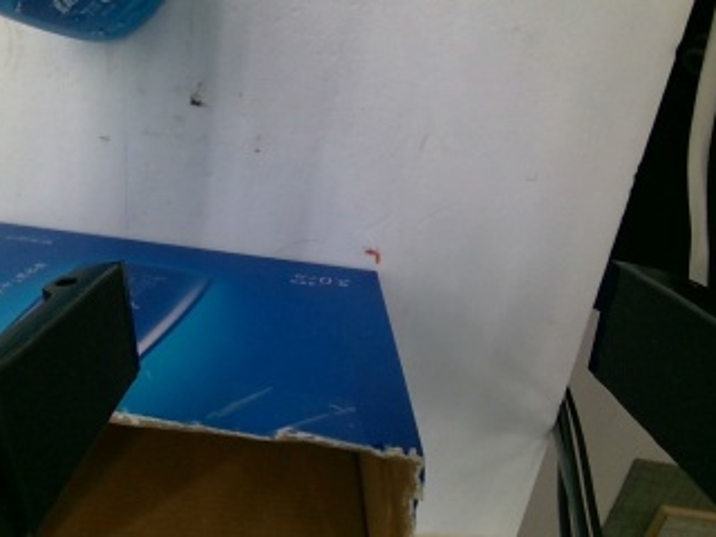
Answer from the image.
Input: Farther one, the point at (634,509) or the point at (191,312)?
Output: Looks like the point at (634,509).
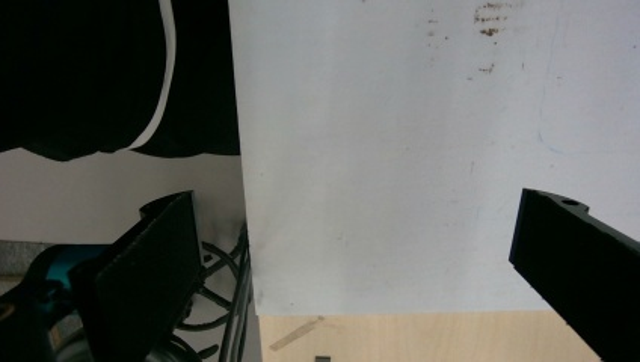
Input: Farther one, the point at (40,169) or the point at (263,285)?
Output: Looks like the point at (40,169).
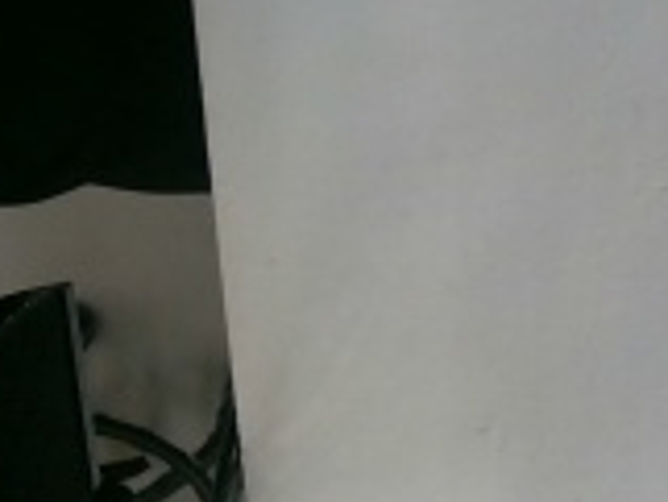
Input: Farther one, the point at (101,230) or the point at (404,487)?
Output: Looks like the point at (101,230).
